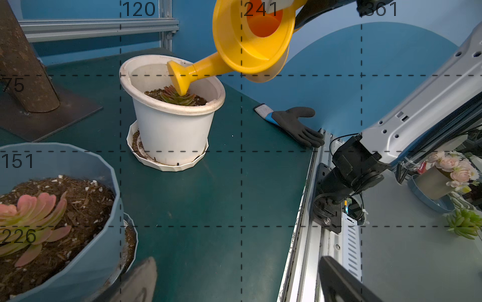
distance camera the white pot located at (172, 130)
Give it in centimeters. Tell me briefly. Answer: Depth: 27.0 centimetres.
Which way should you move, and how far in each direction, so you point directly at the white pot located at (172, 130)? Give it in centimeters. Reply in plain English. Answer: 10.5 centimetres left and 1.0 centimetres up to line up with the white pot located at (172, 130).
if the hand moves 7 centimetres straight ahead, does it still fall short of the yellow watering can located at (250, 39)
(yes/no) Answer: yes
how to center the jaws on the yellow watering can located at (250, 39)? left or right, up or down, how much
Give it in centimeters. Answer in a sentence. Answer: The move is 1.4 centimetres right and 12.0 centimetres up.
